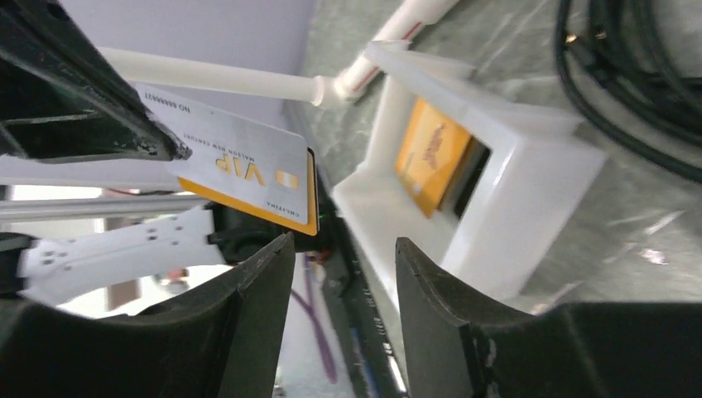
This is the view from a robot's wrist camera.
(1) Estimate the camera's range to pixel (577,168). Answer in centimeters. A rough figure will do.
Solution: 17
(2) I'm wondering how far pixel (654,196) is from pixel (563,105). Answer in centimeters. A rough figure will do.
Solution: 7
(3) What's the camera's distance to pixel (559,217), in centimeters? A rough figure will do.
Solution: 19
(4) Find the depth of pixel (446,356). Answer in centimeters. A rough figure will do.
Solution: 6
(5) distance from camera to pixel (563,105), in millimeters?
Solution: 197
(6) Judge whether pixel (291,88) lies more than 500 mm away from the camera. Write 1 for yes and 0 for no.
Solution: 0
